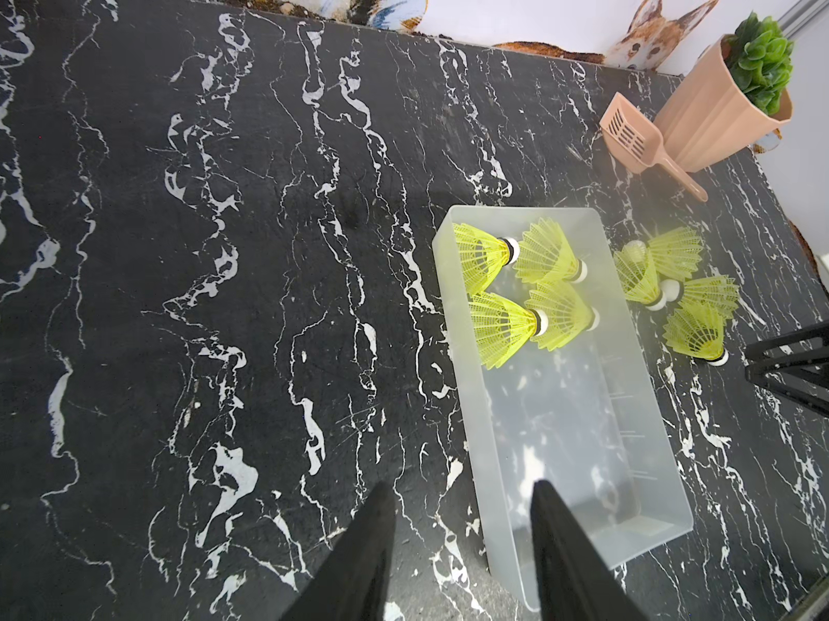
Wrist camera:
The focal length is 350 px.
(1) What forward advance puts the fingertips level with the frosted translucent storage box located at (x=561, y=415)? Use a full sentence.
Solution: Moving straight along its axis, the tool tip reaches the level of the frosted translucent storage box located at (x=561, y=415) after 7.7 inches.
(2) Distance from the jaw tips to the pinched shuttlecock located at (x=488, y=253) along the approach axis? Use a full sentence.
Solution: Depth-wise, along the approach, the pinched shuttlecock located at (x=488, y=253) lies in front of the fingers by 8.8 inches.
(3) how far left-right is the pinched shuttlecock located at (x=488, y=253) relative to the hand
Use a full sentence.
Solution: The off-center distance of the pinched shuttlecock located at (x=488, y=253) from the gripper centerline is 0.8 inches to the right.
(4) How far is the frosted translucent storage box located at (x=561, y=415) laterally from where the fingertips are? Use a full sentence.
Solution: The lateral shift required before the jaws line up with the frosted translucent storage box located at (x=561, y=415) is 3.7 inches to the right.
